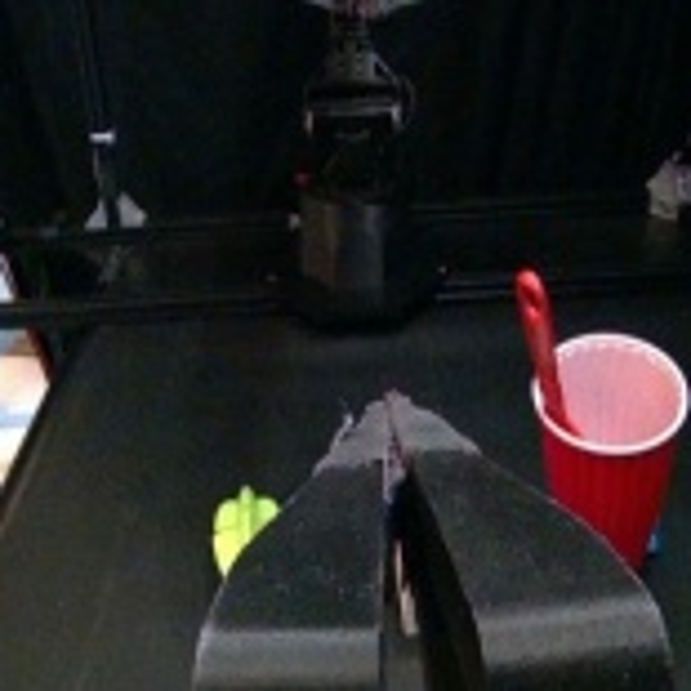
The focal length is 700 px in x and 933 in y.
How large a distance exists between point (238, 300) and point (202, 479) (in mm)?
216

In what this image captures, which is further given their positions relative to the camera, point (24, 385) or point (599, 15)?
point (24, 385)

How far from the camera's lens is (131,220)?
89.8 cm

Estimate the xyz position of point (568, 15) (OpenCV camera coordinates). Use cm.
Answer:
(26.5, -29.4, 82.5)

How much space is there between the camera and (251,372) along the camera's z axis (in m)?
0.714

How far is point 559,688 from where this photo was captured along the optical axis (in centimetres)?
7.1

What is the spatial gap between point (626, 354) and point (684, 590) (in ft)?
0.437

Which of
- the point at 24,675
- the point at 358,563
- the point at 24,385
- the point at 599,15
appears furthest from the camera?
the point at 24,385

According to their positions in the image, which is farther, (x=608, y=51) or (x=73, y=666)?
(x=608, y=51)

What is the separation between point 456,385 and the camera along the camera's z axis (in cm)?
68.0

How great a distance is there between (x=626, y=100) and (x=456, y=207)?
23.2cm

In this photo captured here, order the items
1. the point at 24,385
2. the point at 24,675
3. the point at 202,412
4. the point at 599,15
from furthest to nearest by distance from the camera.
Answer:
1. the point at 24,385
2. the point at 599,15
3. the point at 202,412
4. the point at 24,675

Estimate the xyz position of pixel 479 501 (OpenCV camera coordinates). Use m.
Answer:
(0.019, 0.016, 0.098)

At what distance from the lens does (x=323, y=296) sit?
74.1cm

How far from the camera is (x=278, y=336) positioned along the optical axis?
30.05 inches

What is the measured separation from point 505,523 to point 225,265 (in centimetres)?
77.9

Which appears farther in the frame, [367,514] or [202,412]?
[202,412]

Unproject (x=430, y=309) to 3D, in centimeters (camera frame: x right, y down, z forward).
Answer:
(9.6, -3.0, 79.1)

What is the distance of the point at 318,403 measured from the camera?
0.671 m

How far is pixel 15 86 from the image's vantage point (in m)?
0.888

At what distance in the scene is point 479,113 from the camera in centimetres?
87.1

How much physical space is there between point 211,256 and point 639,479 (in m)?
0.572

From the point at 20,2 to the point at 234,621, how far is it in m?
0.910
